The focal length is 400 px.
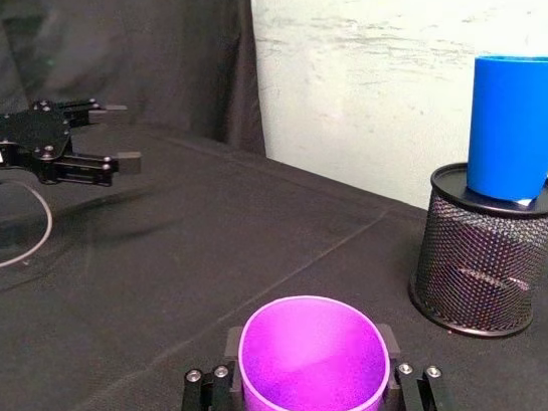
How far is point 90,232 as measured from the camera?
1.334ft

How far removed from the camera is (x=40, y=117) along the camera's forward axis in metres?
0.33

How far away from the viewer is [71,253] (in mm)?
370

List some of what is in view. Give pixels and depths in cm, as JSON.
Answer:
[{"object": "purple cup", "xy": [312, 373], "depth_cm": 16.7}]

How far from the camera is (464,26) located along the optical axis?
0.60 metres

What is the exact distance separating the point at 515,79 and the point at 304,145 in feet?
2.44

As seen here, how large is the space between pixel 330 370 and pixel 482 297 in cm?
14.6

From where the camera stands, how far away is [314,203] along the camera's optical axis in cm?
46.5

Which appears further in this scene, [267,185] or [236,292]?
[267,185]

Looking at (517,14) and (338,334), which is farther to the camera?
(517,14)

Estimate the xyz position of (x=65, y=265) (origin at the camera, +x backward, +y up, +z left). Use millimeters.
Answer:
(-352, -54, 185)

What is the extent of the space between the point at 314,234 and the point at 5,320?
0.874 feet

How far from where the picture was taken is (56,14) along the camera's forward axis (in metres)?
0.67

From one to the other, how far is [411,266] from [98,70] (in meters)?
0.67

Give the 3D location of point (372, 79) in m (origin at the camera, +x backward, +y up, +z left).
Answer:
(-0.755, 0.240, -0.189)

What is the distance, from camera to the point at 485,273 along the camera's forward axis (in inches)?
9.77

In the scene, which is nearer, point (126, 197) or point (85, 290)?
point (85, 290)

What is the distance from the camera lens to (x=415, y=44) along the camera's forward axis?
670 mm
